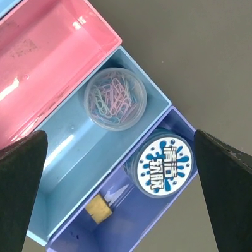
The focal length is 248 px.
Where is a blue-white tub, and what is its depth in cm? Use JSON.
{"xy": [165, 162], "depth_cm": 23.5}
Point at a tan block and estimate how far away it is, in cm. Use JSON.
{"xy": [98, 207], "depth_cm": 28.3}
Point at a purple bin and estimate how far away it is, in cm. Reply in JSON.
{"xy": [114, 237], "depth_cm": 26.5}
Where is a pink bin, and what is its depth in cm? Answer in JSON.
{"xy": [18, 75], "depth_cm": 25.1}
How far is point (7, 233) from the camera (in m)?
0.099
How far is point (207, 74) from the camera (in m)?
0.323
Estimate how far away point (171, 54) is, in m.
0.304
